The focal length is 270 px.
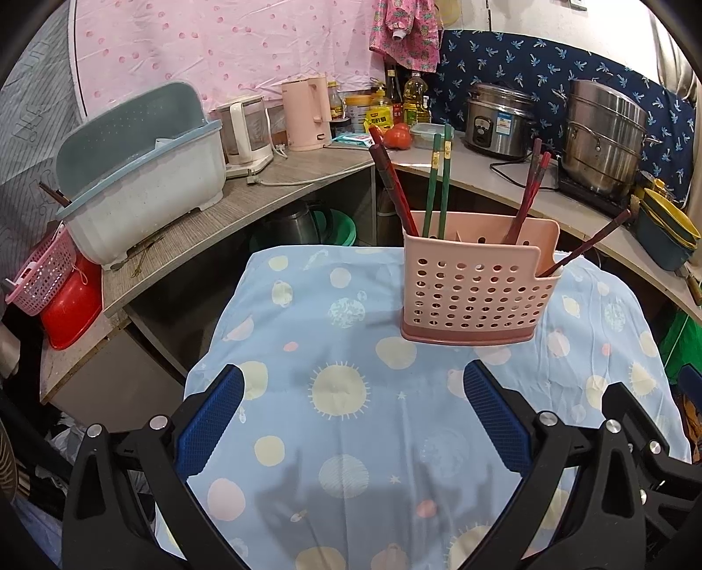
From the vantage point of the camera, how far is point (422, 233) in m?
0.290

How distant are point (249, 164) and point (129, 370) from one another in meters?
0.610

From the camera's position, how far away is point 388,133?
30.92 inches

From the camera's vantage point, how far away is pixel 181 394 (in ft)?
1.896

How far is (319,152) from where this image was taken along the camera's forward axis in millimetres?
744

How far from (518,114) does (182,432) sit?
3.287ft

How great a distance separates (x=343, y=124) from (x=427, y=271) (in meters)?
0.859

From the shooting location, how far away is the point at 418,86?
2.657ft

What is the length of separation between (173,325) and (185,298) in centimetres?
10.1

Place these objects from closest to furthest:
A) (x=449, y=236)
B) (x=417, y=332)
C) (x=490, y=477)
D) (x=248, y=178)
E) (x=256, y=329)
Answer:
1. (x=490, y=477)
2. (x=449, y=236)
3. (x=417, y=332)
4. (x=256, y=329)
5. (x=248, y=178)

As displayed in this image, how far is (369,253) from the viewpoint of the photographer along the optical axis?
16.69 inches

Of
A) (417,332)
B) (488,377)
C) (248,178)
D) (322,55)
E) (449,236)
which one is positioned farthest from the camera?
(322,55)

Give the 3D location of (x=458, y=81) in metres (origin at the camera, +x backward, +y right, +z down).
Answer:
(-0.876, 0.476, -0.903)

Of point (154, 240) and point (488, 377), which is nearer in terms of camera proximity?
point (488, 377)

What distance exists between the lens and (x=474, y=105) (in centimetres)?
68.8

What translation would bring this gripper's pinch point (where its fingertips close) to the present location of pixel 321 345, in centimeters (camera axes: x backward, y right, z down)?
(-19.7, -3.7, 4.1)

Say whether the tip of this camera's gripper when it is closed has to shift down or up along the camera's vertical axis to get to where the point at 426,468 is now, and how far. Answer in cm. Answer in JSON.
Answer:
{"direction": "down", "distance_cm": 14.4}

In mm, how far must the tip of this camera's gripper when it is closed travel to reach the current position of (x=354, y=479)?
171

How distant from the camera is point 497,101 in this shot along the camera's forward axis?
0.622 metres

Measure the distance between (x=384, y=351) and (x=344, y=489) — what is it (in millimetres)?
166

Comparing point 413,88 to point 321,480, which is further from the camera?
point 413,88

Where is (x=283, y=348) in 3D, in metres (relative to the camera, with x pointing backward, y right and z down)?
(-0.328, -0.086, 0.081)

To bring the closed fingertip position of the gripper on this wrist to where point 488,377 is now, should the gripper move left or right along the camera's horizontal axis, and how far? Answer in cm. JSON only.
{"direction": "right", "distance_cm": 5.3}

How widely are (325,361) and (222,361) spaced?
13.5 cm

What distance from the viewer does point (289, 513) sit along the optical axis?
7.19 inches

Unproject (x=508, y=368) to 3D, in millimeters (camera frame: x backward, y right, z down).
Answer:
(-272, 188, 101)
